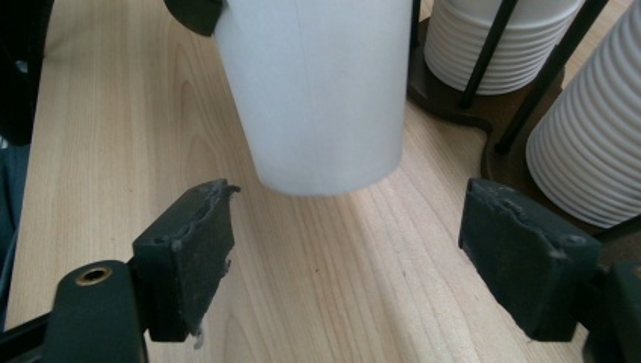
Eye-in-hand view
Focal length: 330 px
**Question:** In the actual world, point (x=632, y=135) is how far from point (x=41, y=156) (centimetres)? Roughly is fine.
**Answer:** 35

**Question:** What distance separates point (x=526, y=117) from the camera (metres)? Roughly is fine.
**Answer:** 0.16

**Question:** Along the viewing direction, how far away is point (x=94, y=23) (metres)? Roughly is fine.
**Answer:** 0.32

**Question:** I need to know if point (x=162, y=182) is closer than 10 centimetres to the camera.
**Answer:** no

